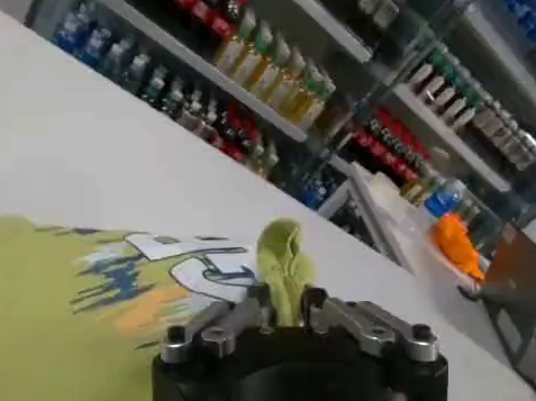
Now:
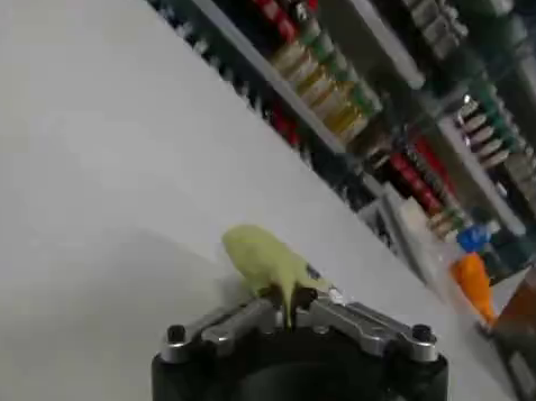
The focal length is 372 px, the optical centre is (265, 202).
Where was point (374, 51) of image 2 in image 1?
[322, 32]
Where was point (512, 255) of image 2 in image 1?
[502, 212]
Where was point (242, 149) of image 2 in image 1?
[126, 152]
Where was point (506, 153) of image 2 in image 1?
[473, 110]
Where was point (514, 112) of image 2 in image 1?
[471, 68]
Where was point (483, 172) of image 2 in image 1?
[454, 133]
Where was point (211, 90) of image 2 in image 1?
[94, 98]
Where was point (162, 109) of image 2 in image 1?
[8, 125]
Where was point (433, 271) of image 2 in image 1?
[404, 242]
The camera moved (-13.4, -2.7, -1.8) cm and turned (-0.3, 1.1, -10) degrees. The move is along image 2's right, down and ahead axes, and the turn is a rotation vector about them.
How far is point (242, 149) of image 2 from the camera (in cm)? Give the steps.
Same point in image 1: (126, 152)
Lens distortion: small
With the camera's turn undone = (126, 152) rotated by (0.3, -1.1, 10) degrees = (129, 125)
Disparity in x = 129 − 242 = -113 px
Pixels from centre = 129 − 265 = -136 px
Depth = (focal length × move right − pixels from centre × move ahead) / disparity = (372 × (-13.4) − (-136) × (-1.8)) / (-113) = (-4984.8 − 244.8) / (-113) = -5229.6 / (-113) = 46.3 cm
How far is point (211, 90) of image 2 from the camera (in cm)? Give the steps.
Same point in image 1: (94, 98)
Lens distortion: small
With the camera's turn undone = (94, 98) rotated by (0.3, -1.1, 10) degrees = (106, 66)
Disparity in x = 106 − 211 = -105 px
Pixels from centre = 106 − 265 = -159 px
Depth = (focal length × move right − pixels from centre × move ahead) / disparity = (372 × (-13.4) − (-159) × (-1.8)) / (-105) = (-4984.8 − 286.2) / (-105) = -5271 / (-105) = 50.2 cm
